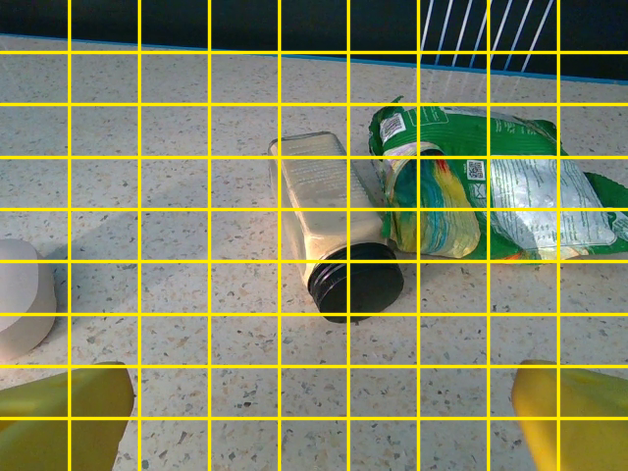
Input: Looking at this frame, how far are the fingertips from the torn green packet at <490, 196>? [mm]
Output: Approx. 172 millimeters.
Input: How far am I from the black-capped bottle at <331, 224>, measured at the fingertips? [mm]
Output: Approx. 92 millimeters.
